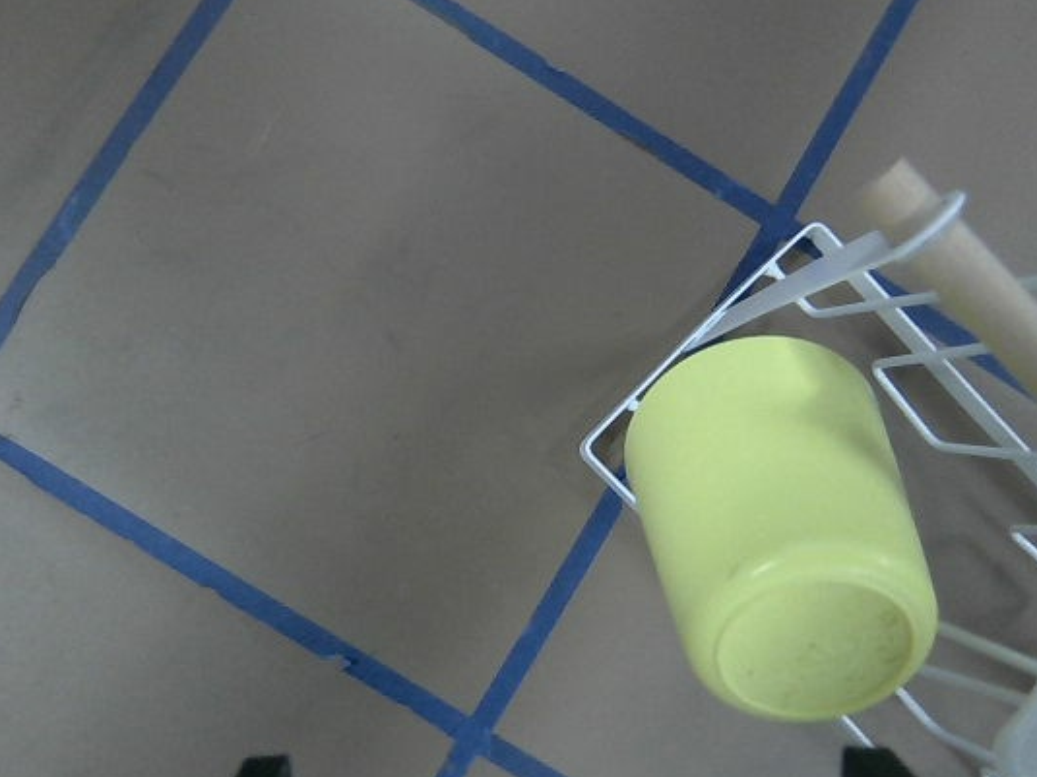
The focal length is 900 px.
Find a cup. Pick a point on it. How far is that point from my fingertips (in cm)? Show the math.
Where the fingertips would meet: pixel (560, 772), depth ≈ 16.0 cm
Cup: pixel (764, 475), depth ≈ 21.7 cm
Ahead = object depth - fingertip depth = 21.7 - 16.0 = 5.7 cm
Right of the fingertips ≈ 5.3 cm
Down from the fingertips ≈ -5.1 cm
Straight-line distance = √(ahead² + right² + down²) = √(5.7² + 5.3² + (-5.1)²) = 9.3 cm
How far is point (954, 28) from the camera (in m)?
0.374
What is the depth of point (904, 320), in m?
0.359
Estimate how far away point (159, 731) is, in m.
0.343
